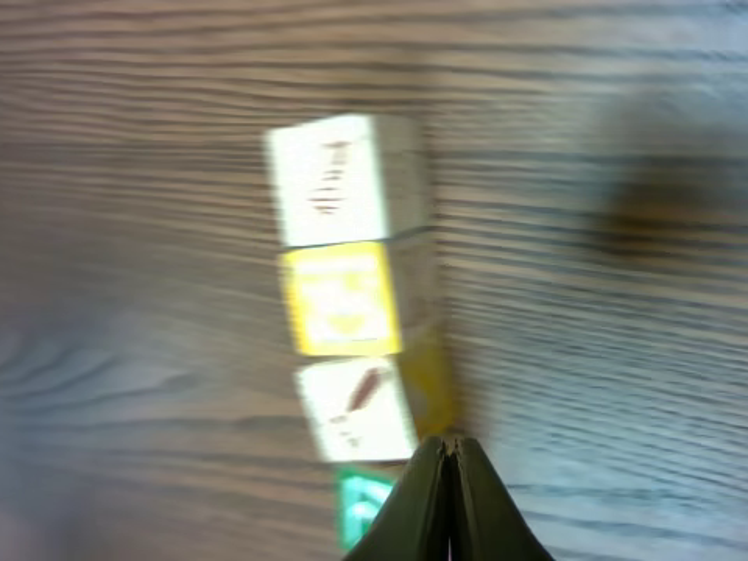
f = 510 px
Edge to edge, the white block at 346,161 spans 4.1 cm.
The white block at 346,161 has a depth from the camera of 12.2 cm.
